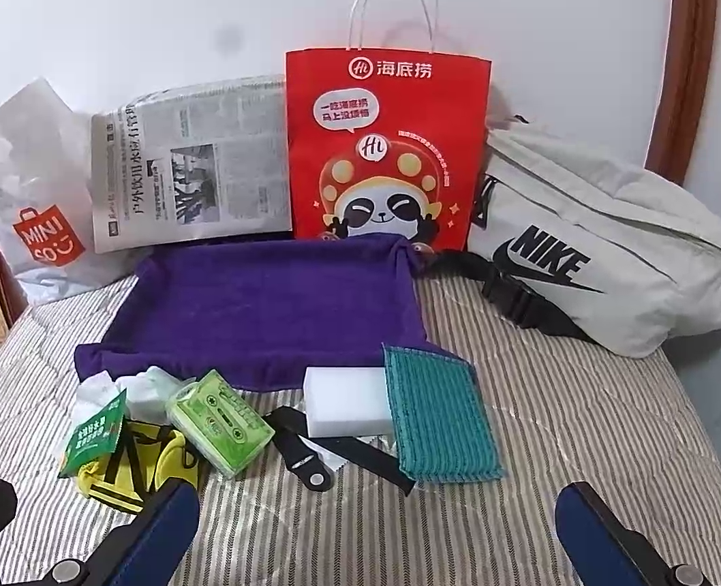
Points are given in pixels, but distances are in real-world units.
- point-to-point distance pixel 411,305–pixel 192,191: 31.8 centimeters
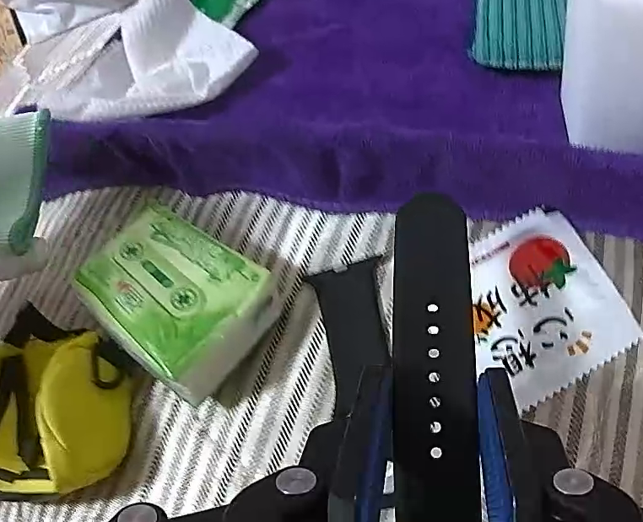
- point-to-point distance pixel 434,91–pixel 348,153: 7.0 centimeters
